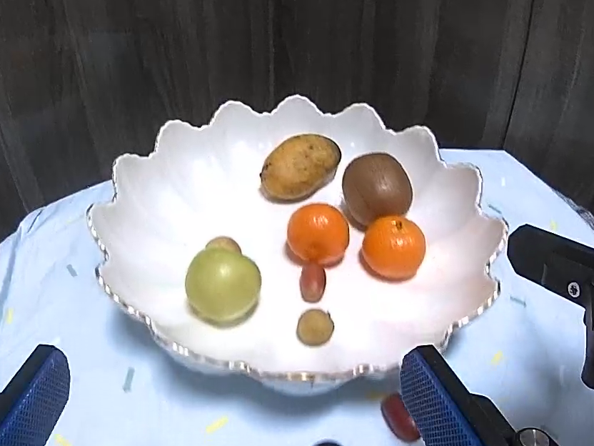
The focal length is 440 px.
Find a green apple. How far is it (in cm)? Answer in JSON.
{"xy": [222, 284], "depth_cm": 26.6}
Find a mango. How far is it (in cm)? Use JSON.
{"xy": [301, 166], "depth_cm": 36.4}
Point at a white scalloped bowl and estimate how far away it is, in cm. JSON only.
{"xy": [454, 199], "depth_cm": 31.2}
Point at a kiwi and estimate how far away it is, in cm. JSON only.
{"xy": [377, 188], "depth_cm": 32.1}
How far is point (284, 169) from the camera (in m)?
0.363
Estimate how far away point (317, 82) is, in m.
0.644
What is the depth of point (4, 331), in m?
0.282
